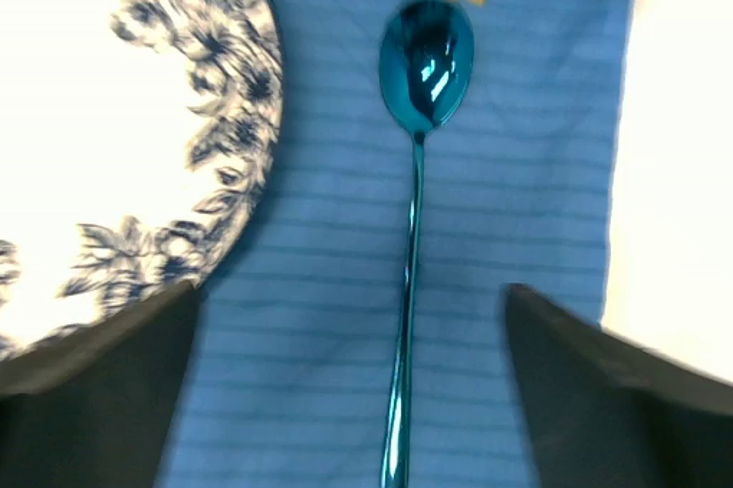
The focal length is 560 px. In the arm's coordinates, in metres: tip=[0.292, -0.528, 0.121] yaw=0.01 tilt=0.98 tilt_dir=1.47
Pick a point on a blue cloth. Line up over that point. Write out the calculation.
Blue cloth: pixel (270, 475)
Spot straight below the gripper: (325, 289)
Error right in the image ≈ -0.021 m
Error up in the image ≈ -0.074 m
Image right, in the arm's axes = (cos(yaw), sin(yaw)) = (cos(0.01), sin(0.01)) = (1.000, 0.010)
Image up, in the arm's axes = (-sin(yaw), cos(yaw)) = (-0.010, 1.000)
Move = error right × image right + error up × image up = -0.021 × (1.000, 0.010) + (-0.074) × (-0.010, 1.000) = (-0.020, -0.074) m
New position = tip + move = (0.292, -0.528) + (-0.020, -0.074) = (0.272, -0.602) m
Length of the move = √((-0.020)² + (-0.074)²) = 0.077 m
Already lined up (within 0.02 m)? 0.077 ≥ 0.02, so no
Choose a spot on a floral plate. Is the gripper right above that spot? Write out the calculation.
Floral plate: pixel (101, 52)
Spot straight below the gripper: (325, 289)
Error right in the image ≈ -0.091 m
Error up in the image ≈ 0.096 m
Image right, in the arm's axes = (cos(yaw), sin(yaw)) = (cos(0.01), sin(0.01)) = (1.000, 0.010)
Image up, in the arm's axes = (-sin(yaw), cos(yaw)) = (-0.010, 1.000)
Move = error right × image right + error up × image up = -0.091 × (1.000, 0.010) + 0.096 × (-0.010, 1.000) = (-0.092, 0.095) m
New position = tip + move = (0.292, -0.528) + (-0.092, 0.095) = (0.200, -0.433) m
Length of the move = √((-0.092)² + 0.095²) = 0.132 m
Lined up (within 0.02 m)? 0.132 ≥ 0.02, so no
